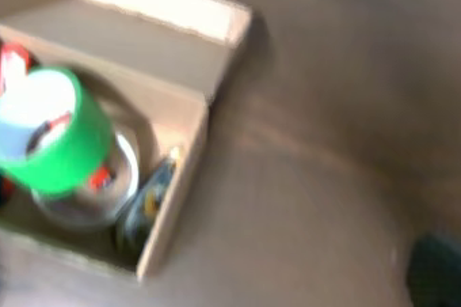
Splitting the photo down the middle, which half would be safe to throw away if the green roll is needed, right or left?
Answer:
right
Would you be wrong to say the green roll is in neither the centre nor the left of the picture?
Answer:
yes
